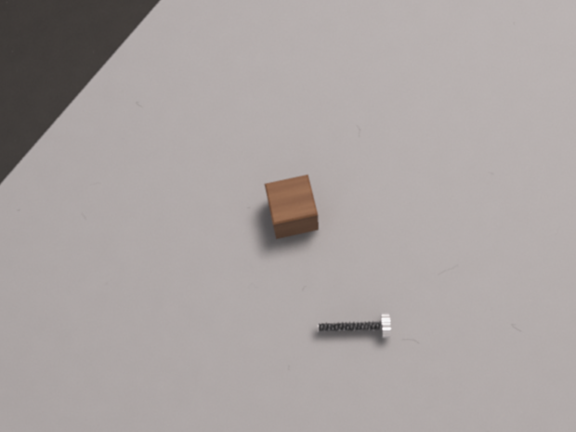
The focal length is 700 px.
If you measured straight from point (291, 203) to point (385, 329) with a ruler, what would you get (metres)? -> 0.092
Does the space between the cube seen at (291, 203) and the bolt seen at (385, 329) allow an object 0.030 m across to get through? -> Yep.
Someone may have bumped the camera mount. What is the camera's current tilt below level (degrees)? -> 68
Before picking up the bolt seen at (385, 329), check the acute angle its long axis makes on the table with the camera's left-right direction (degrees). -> 1
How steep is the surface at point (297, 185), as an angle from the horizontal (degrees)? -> 0
